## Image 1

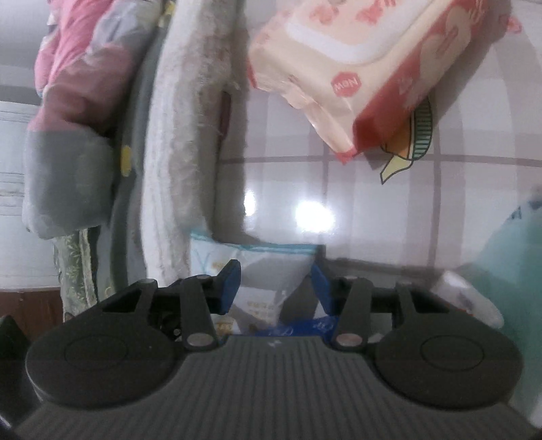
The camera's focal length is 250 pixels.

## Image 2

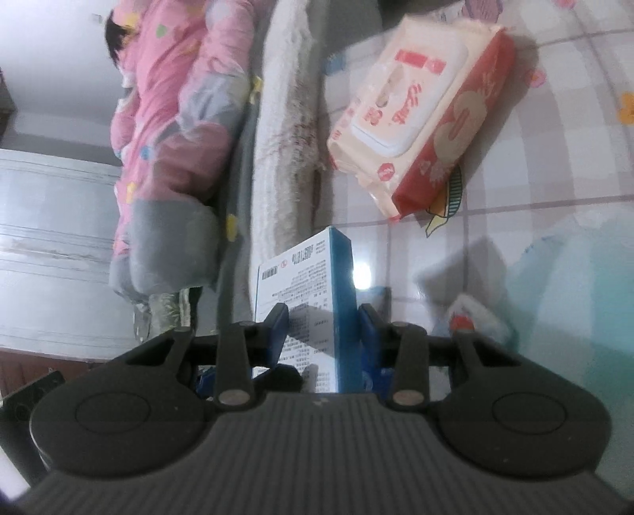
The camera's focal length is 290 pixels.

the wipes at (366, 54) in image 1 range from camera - 0.097 metres
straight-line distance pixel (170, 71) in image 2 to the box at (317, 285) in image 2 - 1.089 metres
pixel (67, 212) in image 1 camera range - 0.253 metres
